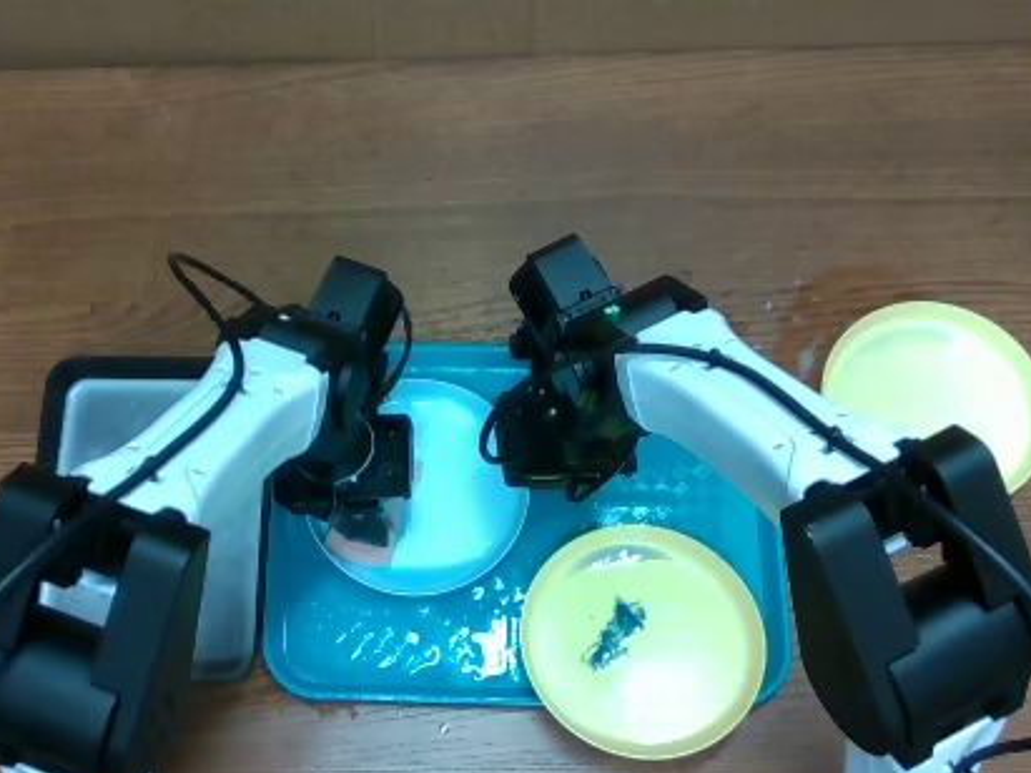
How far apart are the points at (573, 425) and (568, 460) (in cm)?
3.6
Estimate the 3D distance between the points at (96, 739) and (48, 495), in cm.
10.5
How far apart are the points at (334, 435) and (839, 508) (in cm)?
34.9
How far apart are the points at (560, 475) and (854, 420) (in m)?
0.305
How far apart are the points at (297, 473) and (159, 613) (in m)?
0.364
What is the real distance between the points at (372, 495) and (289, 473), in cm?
6.7
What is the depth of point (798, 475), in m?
0.516
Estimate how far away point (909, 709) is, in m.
0.491
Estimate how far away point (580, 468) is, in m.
0.825
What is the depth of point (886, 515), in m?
0.520
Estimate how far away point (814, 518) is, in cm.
48.6
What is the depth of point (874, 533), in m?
0.483
